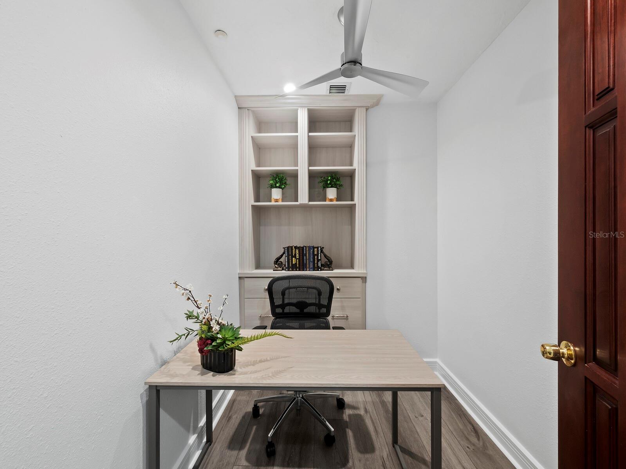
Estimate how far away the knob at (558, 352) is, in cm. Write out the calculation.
Edge pixels: (540, 345), (576, 357)
True span: about 11.6 cm
Span in the image = sqrt((576 - 540)^2 + (357 - 345)^2) = 38 px
Focal length: about 250 px
Distance from the camera = focal length * true span / span in the image = 250 * 11.6 / 38 = 76.3 cm
